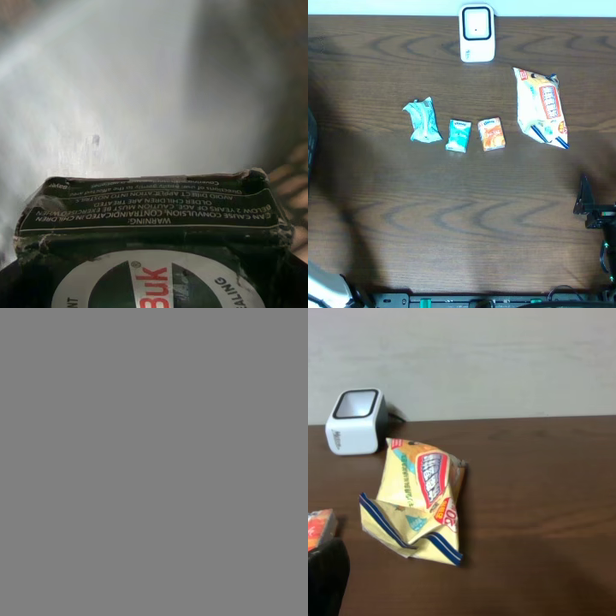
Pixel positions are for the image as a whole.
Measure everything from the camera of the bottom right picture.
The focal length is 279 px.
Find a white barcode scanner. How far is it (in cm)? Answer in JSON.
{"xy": [355, 422], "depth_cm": 47.3}
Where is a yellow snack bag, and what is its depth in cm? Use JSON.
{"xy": [415, 500], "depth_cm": 32.9}
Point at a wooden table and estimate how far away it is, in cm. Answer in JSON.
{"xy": [573, 479], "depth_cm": 40.8}
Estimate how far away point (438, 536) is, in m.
0.28
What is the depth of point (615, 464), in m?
0.43
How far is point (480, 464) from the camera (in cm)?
45.3
